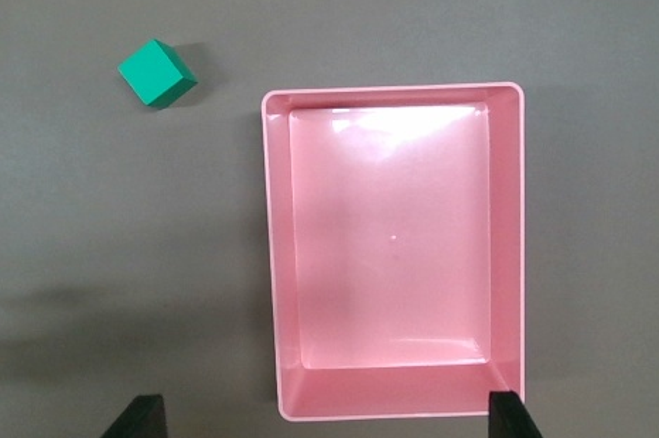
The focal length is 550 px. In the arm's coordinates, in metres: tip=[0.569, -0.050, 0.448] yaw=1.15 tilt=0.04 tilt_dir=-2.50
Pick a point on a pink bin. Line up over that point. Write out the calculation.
Pink bin: pixel (509, 242)
Spot straight below the gripper: (362, 215)
Offset right in the picture ≈ 0.149 m
Offset up in the picture ≈ -0.021 m
Picture right, in the arm's axes = (cos(yaw), sin(yaw)) = (cos(1.15), sin(1.15)) = (0.408, 0.913)
Picture up, in the arm's axes = (-sin(yaw), cos(yaw)) = (-0.913, 0.408)
Move = offset right × picture right + offset up × picture up = 0.149 × (0.408, 0.913) + (-0.021) × (-0.913, 0.408) = (0.080, 0.127) m
Goal = tip + move = (0.569, -0.050) + (0.080, 0.127) = (0.649, 0.077) m
Length of the move = √(0.080² + 0.127²) = 0.150 m
Lined up before moving (within 0.02 m)? 0.150 ≥ 0.02, so no
